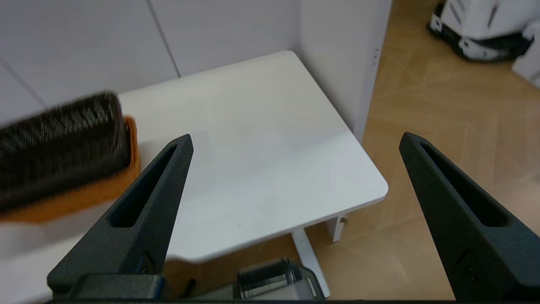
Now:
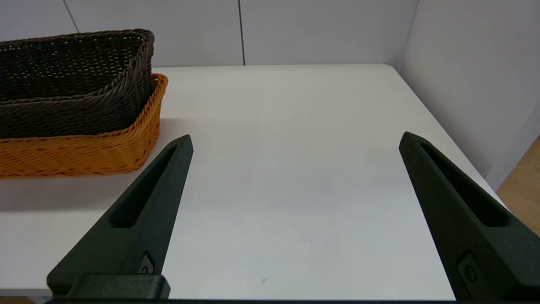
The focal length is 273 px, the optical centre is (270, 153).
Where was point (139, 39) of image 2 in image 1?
[104, 95]
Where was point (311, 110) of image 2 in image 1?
[242, 109]
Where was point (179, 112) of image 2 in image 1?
[146, 136]
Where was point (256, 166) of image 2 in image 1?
[217, 163]
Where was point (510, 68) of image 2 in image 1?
[349, 66]
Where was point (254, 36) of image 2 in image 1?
[181, 53]
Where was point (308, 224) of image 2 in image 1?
[256, 190]
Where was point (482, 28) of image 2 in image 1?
[333, 37]
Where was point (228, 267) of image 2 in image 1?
[220, 225]
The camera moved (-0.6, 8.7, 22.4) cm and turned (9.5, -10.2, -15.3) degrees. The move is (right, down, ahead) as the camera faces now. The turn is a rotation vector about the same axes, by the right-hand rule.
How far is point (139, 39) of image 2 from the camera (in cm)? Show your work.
Match in image 1: (104, 95)
Lens distortion: small
With the camera's turn undone = (104, 95) rotated by (-9.5, 10.2, 15.3) degrees = (181, 112)
Parallax in y = 112 - 39 = 73 px
Pixels from centre = 112 - 153 = -41 px
Depth = (focal length · move down - pixels from centre · move ahead) / parallax = (273 · 8.7 - (-41) · 22.4) / 73 = (2375.1 - (-918.4)) / 73 = 3293.5 / 73 = 45.1 cm
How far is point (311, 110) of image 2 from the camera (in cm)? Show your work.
Match in image 1: (242, 109)
Lens distortion: small
With the camera's turn undone = (242, 109) rotated by (-9.5, 10.2, 15.3) degrees = (297, 155)
Parallax in y = 155 - 110 = 45 px
Pixels from centre = 155 - 153 = 2 px
Depth = (focal length · move down - pixels from centre · move ahead) / parallax = (273 · 8.7 - 2 · 22.4) / 45 = (2375.1 - 44.8) / 45 = 2330.3 / 45 = 51.8 cm
